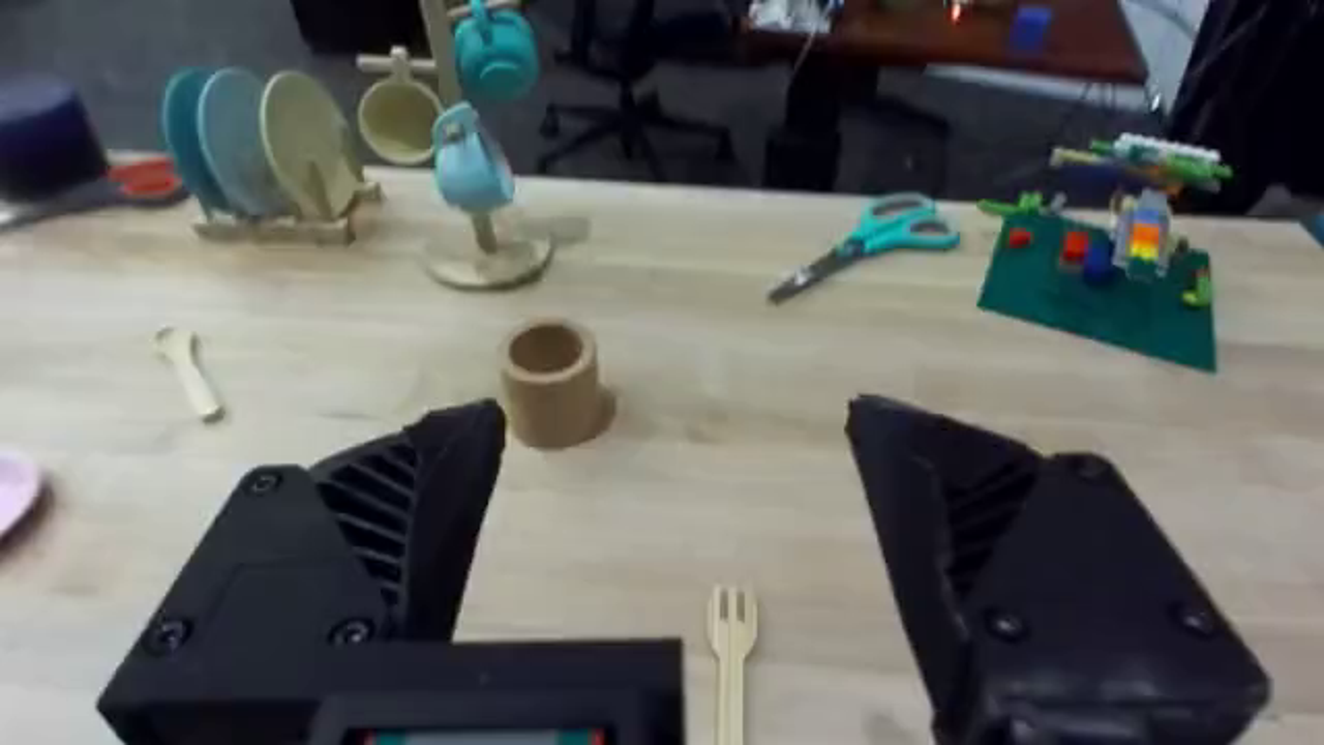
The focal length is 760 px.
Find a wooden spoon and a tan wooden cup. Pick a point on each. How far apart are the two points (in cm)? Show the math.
Wooden spoon: pixel (187, 369), depth ≈ 50.7 cm
Tan wooden cup: pixel (551, 385), depth ≈ 42.7 cm
Difference in the image plane ≈ 25.7 cm
Depth difference = 50.7 − 42.7 = 8.0 cm
Straight-line distance = √(difference in the image plane² + depth difference²) = √(25.7² + 8.0²) = 26.9 cm
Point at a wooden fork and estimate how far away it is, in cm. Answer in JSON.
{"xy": [729, 632], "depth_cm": 37.6}
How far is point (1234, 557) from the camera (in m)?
0.413
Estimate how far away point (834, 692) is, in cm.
35.6
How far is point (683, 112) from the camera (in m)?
2.788
